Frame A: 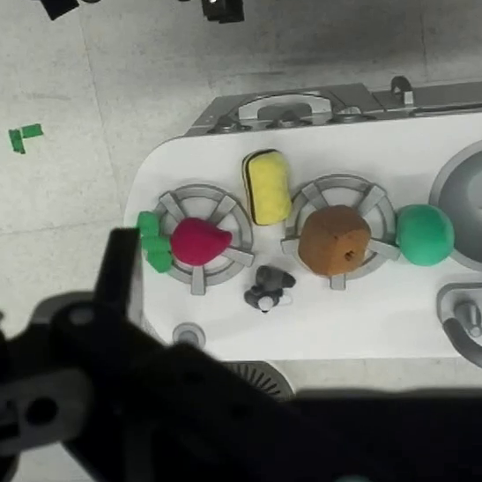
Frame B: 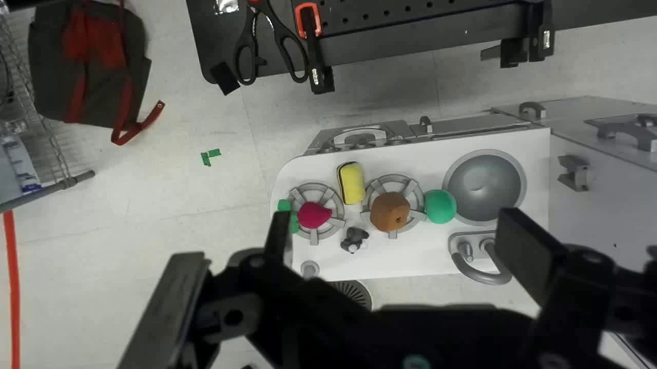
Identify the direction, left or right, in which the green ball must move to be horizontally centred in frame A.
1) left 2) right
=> 1
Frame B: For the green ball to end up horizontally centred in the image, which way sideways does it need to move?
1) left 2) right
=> 1
